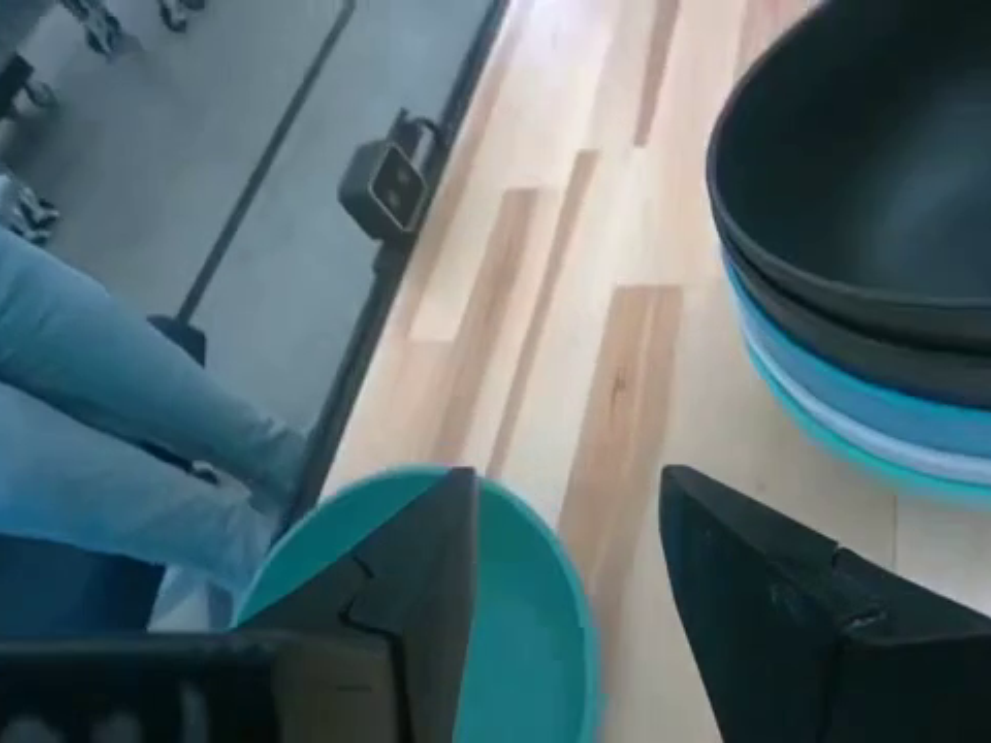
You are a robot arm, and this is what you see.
Does the light blue bowl at pixel [944, 426] lie left or right of the jaws?
Answer:
Right
What is the up/down distance the TCP must travel in the tool frame to align with the teal bowl at pixel [531, 700]?
Answer:
Down by 6.2 inches
What is the depth gap between the gripper fingertips and the teal bowl at pixel [531, 700], along the approach direction only?
Answer:
About 4.2 inches
How much more forward travel do the fingers need to be level with the light blue bowl at pixel [944, 426]?
Answer:
About 2.0 inches
